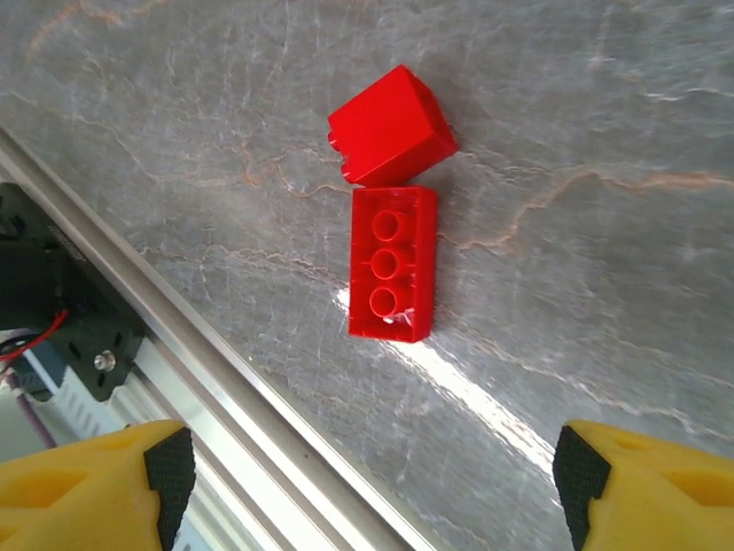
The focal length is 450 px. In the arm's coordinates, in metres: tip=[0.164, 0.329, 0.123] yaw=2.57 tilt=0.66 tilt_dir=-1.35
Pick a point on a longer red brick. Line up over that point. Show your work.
Longer red brick: at (392, 266)
Going straight down, the gripper lands at: (498, 353)
Offset right in the picture ≈ -0.040 m
Offset up in the picture ≈ 0.036 m
Picture right, in the arm's axes = (cos(yaw), sin(yaw)) = (cos(2.57), sin(2.57)) = (-0.841, 0.541)
Picture up, in the arm's axes = (-sin(yaw), cos(yaw)) = (-0.541, -0.841)
Move = offset right × picture right + offset up × picture up = -0.040 × (-0.841, 0.541) + 0.036 × (-0.541, -0.841) = (0.014, -0.052) m
Goal = tip + move = (0.164, 0.329) + (0.014, -0.052) = (0.178, 0.277) m
Distance to move = √(0.014² + (-0.052)²) = 0.054 m
Lined up before the move (within 0.02 m)? 0.054 ≥ 0.02, so no
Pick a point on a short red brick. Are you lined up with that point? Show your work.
Short red brick: at (396, 126)
Going straight down, the gripper lands at: (498, 353)
Offset right in the picture ≈ -0.030 m
Offset up in the picture ≈ 0.090 m
Picture right, in the arm's axes = (cos(yaw), sin(yaw)) = (cos(2.57), sin(2.57)) = (-0.841, 0.541)
Picture up, in the arm's axes = (-sin(yaw), cos(yaw)) = (-0.541, -0.841)
Move = offset right × picture right + offset up × picture up = -0.030 × (-0.841, 0.541) + 0.090 × (-0.541, -0.841) = (-0.023, -0.092) m
Goal = tip + move = (0.164, 0.329) + (-0.023, -0.092) = (0.141, 0.237) m
Distance to move = √((-0.023)² + (-0.092)²) = 0.095 m
Lined up (within 0.02 m)? 0.095 ≥ 0.02, so no
